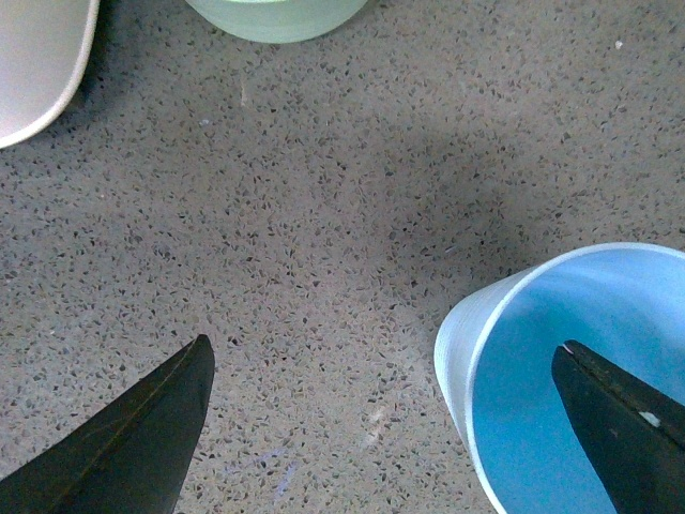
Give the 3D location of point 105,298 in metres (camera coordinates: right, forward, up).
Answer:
(-0.100, 0.180, -0.015)

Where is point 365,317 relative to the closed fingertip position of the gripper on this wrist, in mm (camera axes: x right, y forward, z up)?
(1, 79, -2)

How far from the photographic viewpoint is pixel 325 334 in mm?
180

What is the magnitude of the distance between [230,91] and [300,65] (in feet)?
0.11

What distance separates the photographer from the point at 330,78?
7.61 inches

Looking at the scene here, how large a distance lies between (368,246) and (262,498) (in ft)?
0.37

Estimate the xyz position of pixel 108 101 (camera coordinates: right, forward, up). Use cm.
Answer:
(-10.5, 19.0, 7.2)

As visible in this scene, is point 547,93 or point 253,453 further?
point 547,93

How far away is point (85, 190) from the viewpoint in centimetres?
18.5

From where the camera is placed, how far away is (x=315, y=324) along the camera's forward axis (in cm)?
18.0

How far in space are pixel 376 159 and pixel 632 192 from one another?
0.378 feet

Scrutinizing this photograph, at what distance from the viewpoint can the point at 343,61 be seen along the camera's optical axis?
194 mm

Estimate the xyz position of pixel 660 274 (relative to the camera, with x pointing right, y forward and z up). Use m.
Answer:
(0.081, 0.108, -0.003)

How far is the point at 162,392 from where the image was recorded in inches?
3.06

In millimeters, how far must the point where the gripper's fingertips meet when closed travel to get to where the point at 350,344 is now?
79

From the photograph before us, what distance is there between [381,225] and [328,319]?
0.05 meters

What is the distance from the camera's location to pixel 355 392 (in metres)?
0.18

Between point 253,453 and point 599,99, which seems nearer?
point 253,453

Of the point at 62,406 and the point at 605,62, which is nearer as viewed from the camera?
the point at 62,406

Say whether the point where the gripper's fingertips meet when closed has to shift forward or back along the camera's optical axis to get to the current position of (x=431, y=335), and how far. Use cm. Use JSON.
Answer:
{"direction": "forward", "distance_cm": 7.9}

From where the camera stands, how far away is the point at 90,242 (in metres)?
0.18

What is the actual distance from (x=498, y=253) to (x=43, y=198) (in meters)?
0.20

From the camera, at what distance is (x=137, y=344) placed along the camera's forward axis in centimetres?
17.8

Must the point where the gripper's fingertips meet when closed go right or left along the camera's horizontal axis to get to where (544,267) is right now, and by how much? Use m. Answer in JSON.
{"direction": "right", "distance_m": 0.037}

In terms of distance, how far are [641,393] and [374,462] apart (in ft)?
0.39
